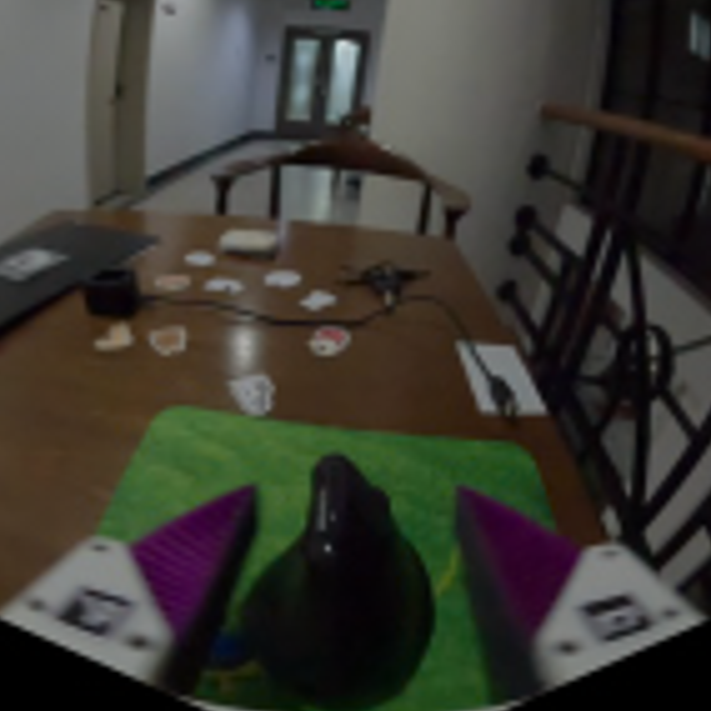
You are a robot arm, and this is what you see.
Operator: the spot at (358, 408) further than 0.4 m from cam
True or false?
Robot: False
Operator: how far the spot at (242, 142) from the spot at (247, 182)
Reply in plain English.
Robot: My estimate is 2.36 m.
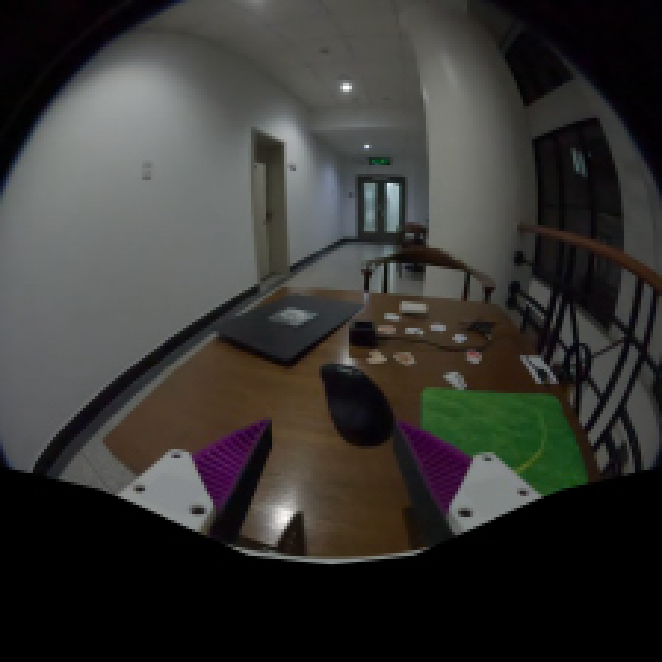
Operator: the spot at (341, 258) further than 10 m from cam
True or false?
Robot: False
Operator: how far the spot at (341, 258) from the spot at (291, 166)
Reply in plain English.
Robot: My estimate is 2.17 m.
